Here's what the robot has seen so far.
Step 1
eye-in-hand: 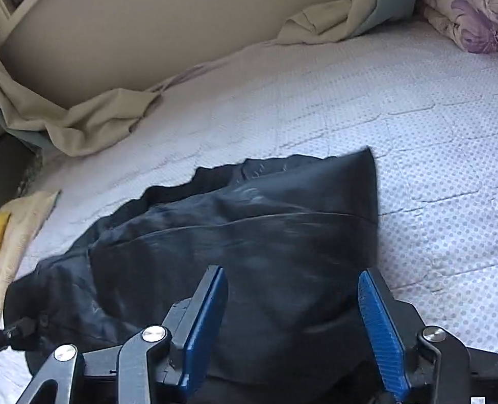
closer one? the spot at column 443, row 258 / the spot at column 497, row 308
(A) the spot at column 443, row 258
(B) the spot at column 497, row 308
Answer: B
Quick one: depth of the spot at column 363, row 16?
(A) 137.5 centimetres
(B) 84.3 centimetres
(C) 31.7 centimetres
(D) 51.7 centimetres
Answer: D
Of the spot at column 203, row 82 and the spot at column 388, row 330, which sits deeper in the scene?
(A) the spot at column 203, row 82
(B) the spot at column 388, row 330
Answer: A
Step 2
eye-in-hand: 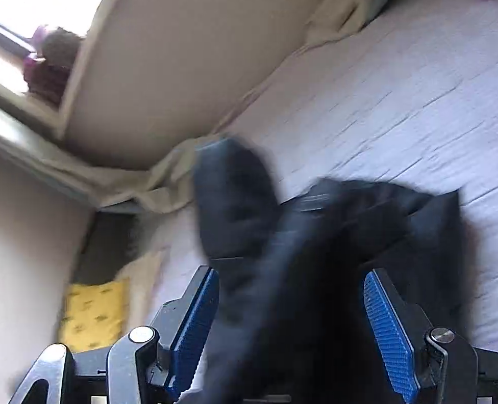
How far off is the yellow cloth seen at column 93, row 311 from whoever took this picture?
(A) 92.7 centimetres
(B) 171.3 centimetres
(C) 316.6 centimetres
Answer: A
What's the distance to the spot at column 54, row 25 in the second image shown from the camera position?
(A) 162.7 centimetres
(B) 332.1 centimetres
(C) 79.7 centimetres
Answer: C
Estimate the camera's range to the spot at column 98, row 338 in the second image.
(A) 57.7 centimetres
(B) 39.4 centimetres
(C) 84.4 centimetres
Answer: C
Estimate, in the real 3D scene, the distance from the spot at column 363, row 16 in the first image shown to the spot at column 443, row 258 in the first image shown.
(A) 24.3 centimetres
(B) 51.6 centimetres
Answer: B
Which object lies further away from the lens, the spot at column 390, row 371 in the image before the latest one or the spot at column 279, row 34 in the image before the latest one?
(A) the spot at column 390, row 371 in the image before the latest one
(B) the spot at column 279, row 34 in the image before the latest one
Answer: B
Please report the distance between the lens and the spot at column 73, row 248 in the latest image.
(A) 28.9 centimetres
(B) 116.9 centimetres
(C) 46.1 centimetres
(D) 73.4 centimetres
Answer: B
